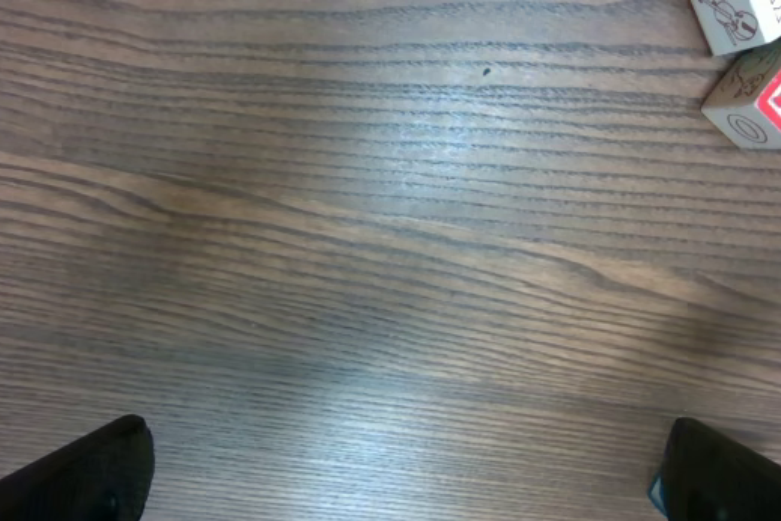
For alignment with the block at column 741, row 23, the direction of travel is right.
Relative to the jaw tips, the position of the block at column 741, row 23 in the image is higher.
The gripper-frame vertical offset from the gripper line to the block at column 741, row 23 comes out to 3.0 in up.
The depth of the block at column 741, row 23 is 7.4 in.
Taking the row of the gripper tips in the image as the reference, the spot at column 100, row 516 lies below it.
